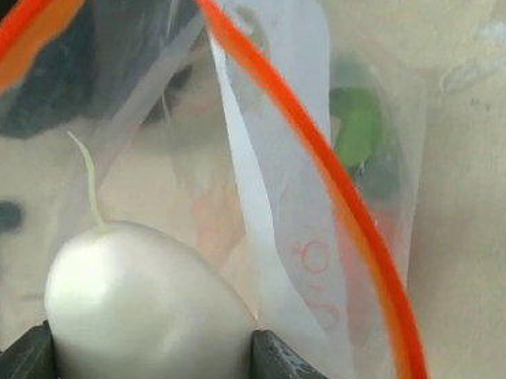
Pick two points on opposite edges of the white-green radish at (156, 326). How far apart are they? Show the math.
Physical size: about 4.6 cm
Endpoints: (52, 331), (253, 322)
Size in the image = sqrt((253 - 52)^2 + (331 - 322)^2) = 201 px
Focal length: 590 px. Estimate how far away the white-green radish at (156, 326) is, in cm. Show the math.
Distance = focal length * physical size / size in the image = 590 * 4.6 / 201 = 13.5 cm
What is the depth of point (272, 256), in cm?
13.7
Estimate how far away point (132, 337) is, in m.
0.127
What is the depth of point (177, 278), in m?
0.129
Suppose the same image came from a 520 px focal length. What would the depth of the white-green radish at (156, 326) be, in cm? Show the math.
Distance = focal length * physical size / size in the image = 520 * 4.6 / 201 = 11.9 cm
